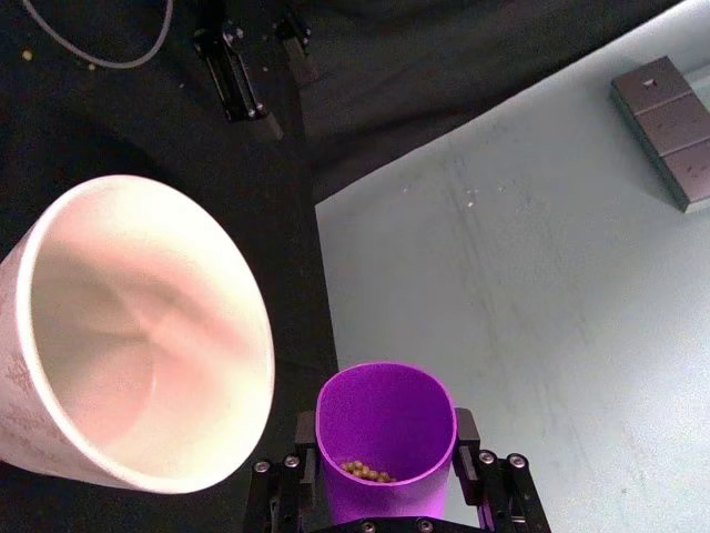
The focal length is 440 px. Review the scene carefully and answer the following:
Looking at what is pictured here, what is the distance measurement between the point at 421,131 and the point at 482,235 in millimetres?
222

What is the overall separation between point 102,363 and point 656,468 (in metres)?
0.67

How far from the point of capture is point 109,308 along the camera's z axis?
0.23m

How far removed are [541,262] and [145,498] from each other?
2.172 feet

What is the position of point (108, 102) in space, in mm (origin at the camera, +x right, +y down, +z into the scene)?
(-172, -115, 303)

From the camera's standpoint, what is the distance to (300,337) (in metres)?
0.44

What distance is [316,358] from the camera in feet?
1.46

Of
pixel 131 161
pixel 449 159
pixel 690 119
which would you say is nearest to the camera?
pixel 131 161

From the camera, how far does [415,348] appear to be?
76.6 cm

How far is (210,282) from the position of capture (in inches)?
9.77

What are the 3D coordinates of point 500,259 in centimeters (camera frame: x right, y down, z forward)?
(25.4, -1.4, 75.5)

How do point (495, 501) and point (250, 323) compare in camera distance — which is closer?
point (495, 501)

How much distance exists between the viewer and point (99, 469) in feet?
0.45

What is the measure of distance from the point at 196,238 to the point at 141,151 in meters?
0.13

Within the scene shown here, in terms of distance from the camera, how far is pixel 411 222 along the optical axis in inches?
33.74

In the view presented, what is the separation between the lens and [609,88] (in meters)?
0.78

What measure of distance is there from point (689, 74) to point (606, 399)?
557mm

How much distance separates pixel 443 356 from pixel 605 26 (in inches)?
24.67

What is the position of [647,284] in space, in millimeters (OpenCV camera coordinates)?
(438, 26, 647)

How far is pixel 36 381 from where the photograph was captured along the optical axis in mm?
127

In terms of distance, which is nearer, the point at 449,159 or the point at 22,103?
the point at 22,103

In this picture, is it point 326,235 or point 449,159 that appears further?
point 326,235

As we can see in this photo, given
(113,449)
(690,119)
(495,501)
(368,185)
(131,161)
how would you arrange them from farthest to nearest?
(368,185) > (690,119) > (131,161) > (113,449) > (495,501)
